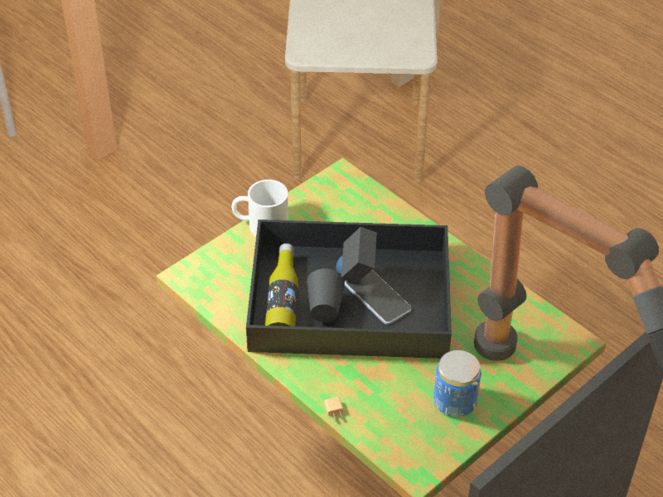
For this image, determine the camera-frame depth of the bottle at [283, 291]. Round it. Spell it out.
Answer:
two hundred fifty-five centimetres
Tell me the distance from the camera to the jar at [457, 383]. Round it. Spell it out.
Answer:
two hundred thirty-four centimetres
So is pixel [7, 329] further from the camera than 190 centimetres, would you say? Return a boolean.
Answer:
true
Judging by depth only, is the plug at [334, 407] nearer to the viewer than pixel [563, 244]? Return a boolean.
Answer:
true
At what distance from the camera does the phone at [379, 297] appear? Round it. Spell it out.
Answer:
two hundred sixty-one centimetres
